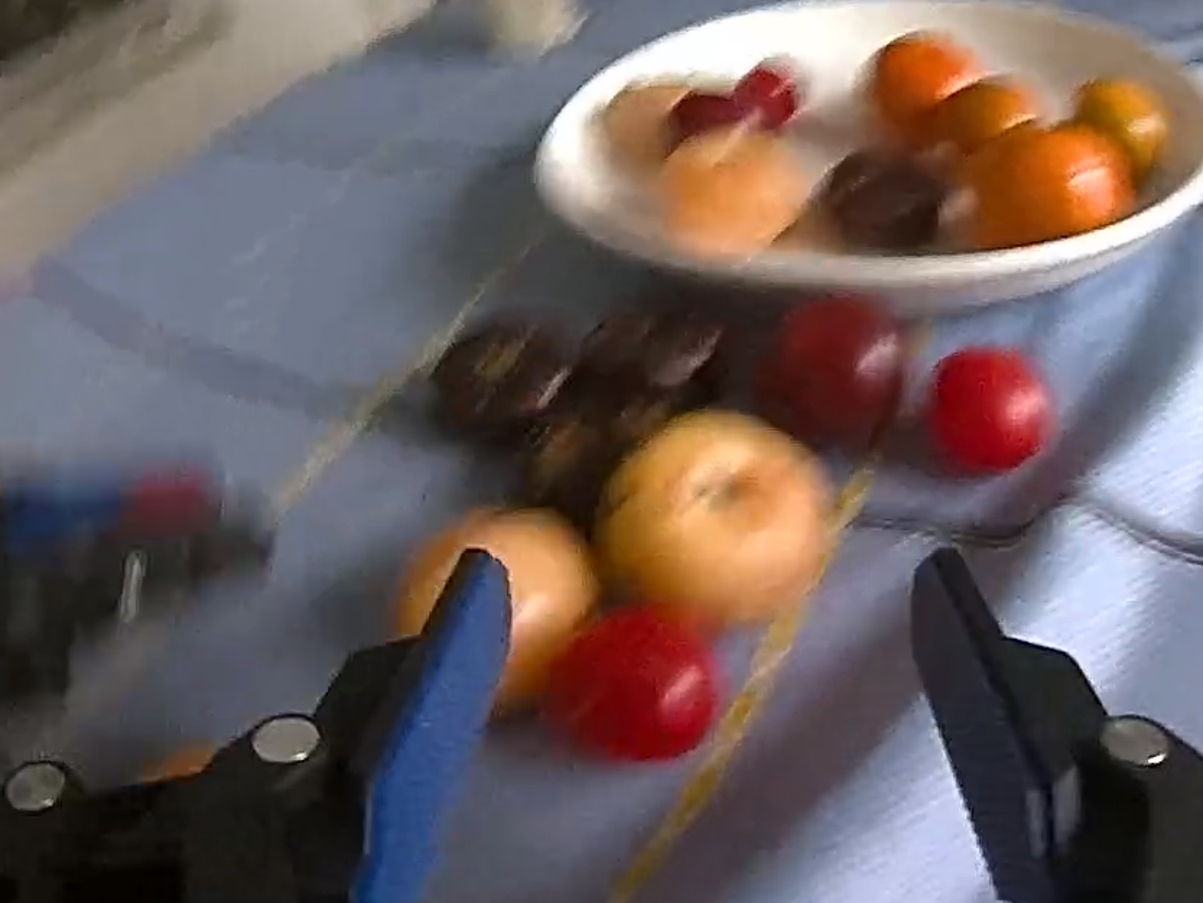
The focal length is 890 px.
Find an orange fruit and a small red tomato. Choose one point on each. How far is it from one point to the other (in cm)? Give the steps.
Orange fruit: pixel (1037, 182), depth ≈ 24.0 cm
Small red tomato: pixel (636, 685), depth ≈ 15.8 cm
Gap in the image plane ≈ 15.5 cm
Depth gap = 24.0 - 15.8 = 8.2 cm
Total distance = √(gap in the image plane² + depth gap²) = √(15.5² + 8.2²) = 17.5 cm
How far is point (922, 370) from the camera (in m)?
0.253
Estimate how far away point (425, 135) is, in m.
0.475
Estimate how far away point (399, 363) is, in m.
0.301
